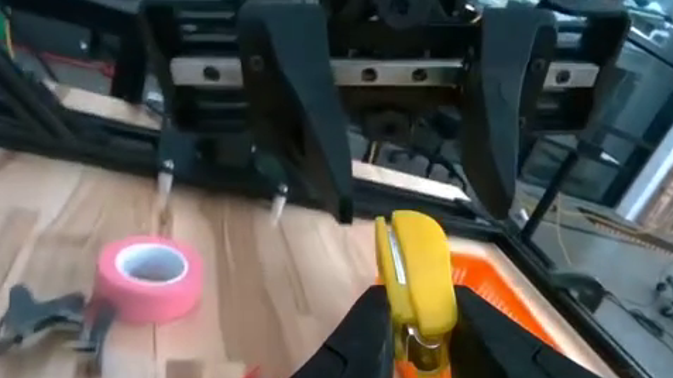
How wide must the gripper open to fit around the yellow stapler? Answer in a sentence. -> The real-world width of the yellow stapler is close to 1.4 centimetres.
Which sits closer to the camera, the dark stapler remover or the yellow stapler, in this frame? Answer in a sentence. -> Comparing the dark stapler remover and the yellow stapler, the smaller distance from the camera belongs to the yellow stapler.
